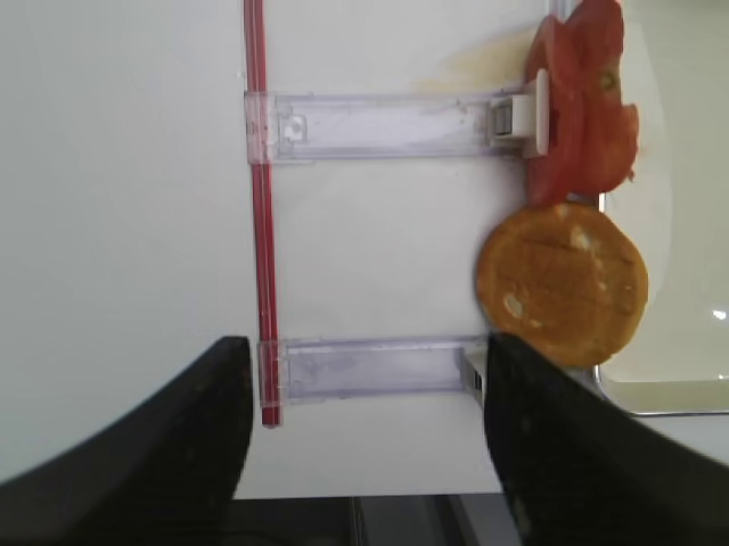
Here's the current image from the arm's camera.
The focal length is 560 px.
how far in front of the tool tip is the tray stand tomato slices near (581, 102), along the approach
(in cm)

16 centimeters.

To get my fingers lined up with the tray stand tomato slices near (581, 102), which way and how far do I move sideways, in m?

0.10 meters to the right.

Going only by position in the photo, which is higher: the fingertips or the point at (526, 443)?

The fingertips.

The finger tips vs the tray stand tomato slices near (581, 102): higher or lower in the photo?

Lower.

